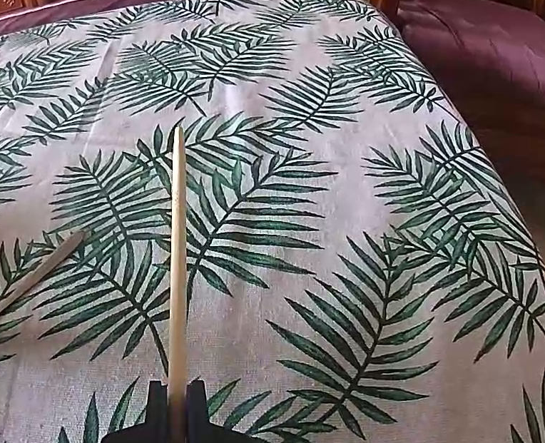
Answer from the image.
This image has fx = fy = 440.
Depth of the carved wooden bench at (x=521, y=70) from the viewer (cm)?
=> Roughly 66.8 centimeters.
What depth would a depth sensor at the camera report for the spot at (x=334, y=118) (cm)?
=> Roughly 32.7 centimeters.
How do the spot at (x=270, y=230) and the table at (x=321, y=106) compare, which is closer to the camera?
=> The spot at (x=270, y=230).
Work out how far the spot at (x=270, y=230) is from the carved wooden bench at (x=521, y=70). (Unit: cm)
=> Roughly 68.5 centimeters.
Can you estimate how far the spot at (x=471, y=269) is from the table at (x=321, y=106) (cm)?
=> Roughly 17.3 centimeters.
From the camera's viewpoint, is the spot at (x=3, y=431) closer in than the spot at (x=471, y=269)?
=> Yes.
